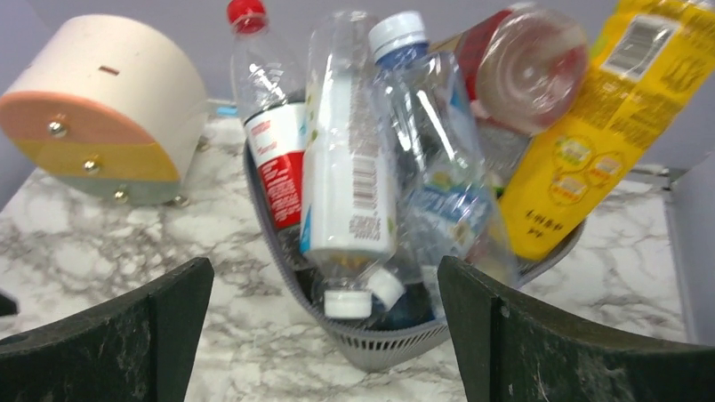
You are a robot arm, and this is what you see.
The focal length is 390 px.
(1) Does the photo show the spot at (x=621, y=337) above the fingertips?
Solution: Nope.
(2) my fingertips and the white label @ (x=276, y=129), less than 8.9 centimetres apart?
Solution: Nope.
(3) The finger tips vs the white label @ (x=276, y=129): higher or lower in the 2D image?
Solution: Lower.
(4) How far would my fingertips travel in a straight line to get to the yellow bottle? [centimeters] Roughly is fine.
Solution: About 22 centimetres.
